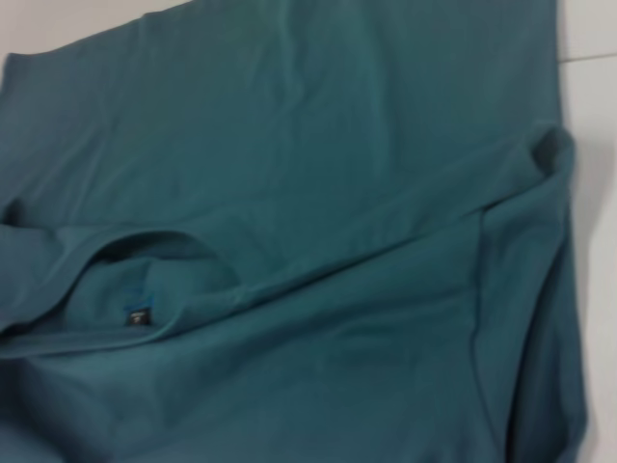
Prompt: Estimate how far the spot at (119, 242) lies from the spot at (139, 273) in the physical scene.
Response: I get 35 millimeters.

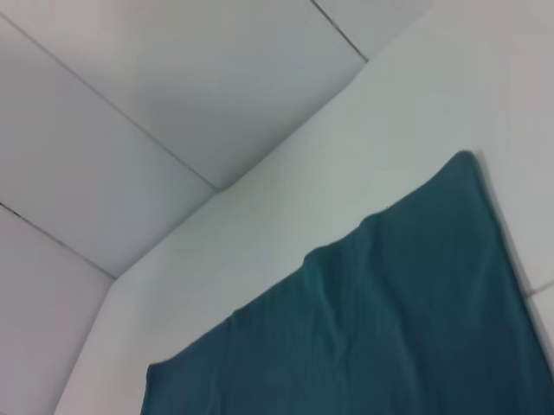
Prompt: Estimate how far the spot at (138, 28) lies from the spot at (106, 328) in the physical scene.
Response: I get 582 millimeters.

